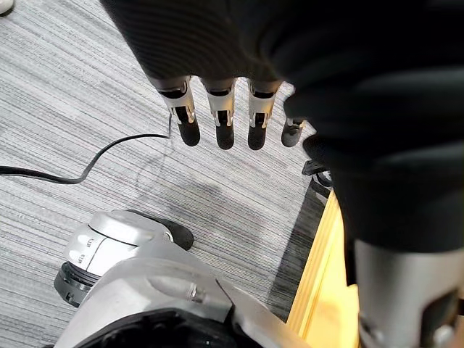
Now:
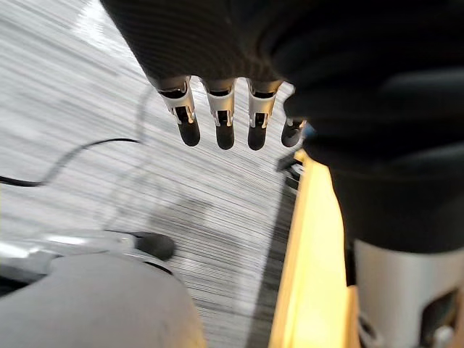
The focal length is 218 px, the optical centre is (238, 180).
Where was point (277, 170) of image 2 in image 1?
[303, 172]
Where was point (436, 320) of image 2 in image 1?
on the gripper
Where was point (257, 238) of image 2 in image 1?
[275, 241]
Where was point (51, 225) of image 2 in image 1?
[82, 204]
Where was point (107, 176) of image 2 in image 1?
[138, 162]
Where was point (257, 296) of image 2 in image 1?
[269, 296]
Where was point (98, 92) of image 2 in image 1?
[135, 77]
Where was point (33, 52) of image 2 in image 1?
[77, 31]
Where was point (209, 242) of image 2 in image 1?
[228, 238]
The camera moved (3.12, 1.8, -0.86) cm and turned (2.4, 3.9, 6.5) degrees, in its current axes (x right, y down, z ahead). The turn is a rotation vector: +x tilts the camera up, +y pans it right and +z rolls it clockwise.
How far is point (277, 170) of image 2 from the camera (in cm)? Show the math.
Same point in image 1: (303, 172)
Lens distortion: small
Without the rotation = (303, 172) rotated by (-2.4, -3.9, -6.5) degrees = (286, 175)
Parallax in x = 286 - 277 = 9 px, too small to triangulate
Depth by eye ≈ 75.5 cm
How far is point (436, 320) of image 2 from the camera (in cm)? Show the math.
Same point in image 1: it moves with the camera, so can't triangulate
Depth by eye ≈ 5.5 cm
